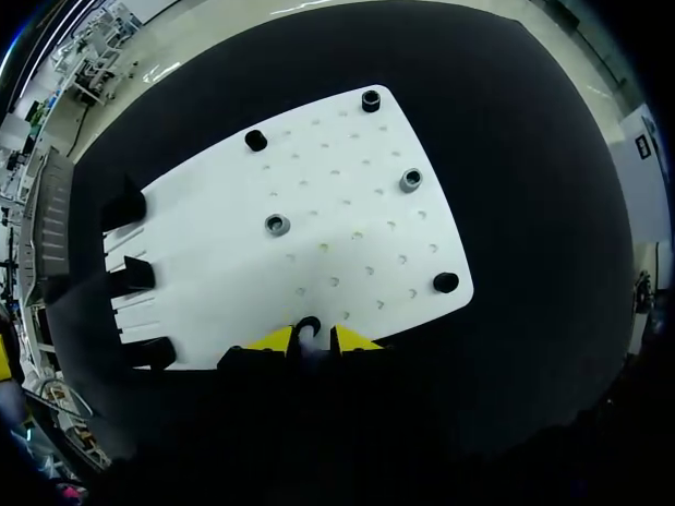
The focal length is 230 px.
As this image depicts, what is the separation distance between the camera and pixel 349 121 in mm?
134

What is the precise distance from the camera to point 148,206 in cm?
14.3

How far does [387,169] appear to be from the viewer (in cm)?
13.0

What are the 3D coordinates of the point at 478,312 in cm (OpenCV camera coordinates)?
(9.1, 3.8, 12.5)

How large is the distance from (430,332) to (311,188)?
11.3cm

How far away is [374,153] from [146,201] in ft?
0.612

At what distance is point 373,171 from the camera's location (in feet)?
0.429

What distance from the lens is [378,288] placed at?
126mm

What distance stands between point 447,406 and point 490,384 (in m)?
0.036

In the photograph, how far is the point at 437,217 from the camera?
0.413ft

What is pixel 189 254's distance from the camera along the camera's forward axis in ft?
0.448

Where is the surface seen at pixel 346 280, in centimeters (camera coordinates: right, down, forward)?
(0.5, 1.5, 12.8)

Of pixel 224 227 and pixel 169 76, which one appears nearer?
pixel 224 227

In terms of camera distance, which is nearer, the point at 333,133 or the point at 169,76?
the point at 333,133

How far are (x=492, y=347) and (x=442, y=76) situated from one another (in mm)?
211

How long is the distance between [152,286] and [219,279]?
0.068m

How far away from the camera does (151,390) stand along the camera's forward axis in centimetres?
13.8

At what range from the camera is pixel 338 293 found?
0.128 meters

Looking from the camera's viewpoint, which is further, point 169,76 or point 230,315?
point 169,76

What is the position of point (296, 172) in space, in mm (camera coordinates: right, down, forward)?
(-25, -49, 134)

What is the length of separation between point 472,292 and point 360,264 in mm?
72
